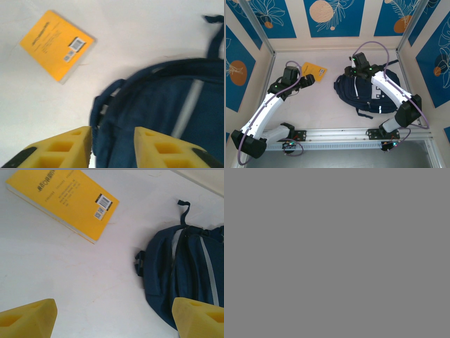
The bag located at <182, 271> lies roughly two hundred ninety-five millimetres from the fingertips.
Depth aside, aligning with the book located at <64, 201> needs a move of one hundred eight millimetres to the left and forty-six millimetres up.
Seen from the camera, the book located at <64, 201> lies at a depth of three hundred two millimetres.
